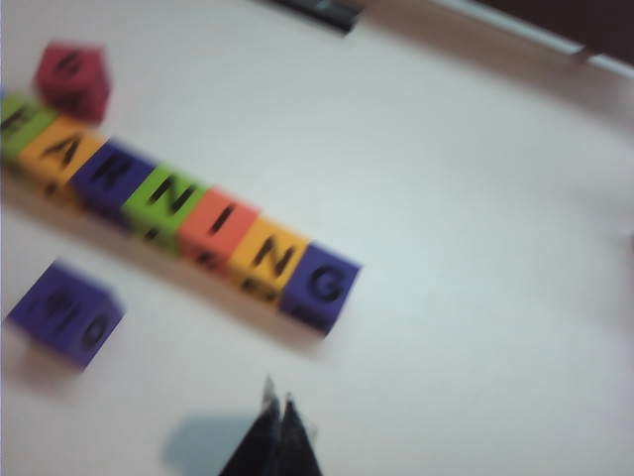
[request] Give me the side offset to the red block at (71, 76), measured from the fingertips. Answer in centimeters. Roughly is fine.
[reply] 24 to the left
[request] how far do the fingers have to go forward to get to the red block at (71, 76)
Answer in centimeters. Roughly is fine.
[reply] 38
